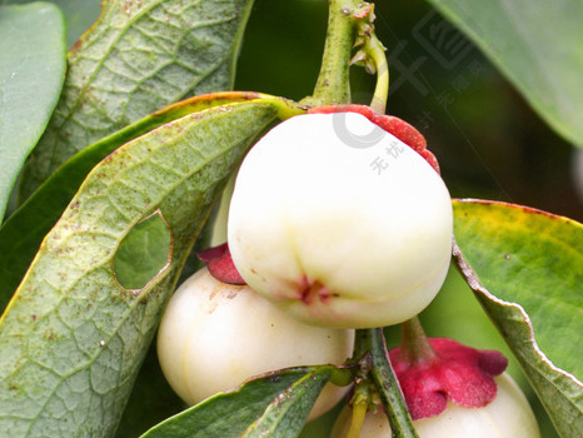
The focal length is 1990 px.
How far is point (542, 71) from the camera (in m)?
0.184
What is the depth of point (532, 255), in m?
0.151
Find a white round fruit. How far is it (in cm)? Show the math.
Pixel: (342, 222)
Edge pixels: (244, 162), (442, 283)
Size in the image = √((442 − 244)² + (283 − 162)²) = 232 px
True size ≈ 1.6 cm
Depth = focal length × true size / size in the image = 1990 × 1.6 / 232 = 13.7 cm
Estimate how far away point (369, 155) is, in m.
0.137
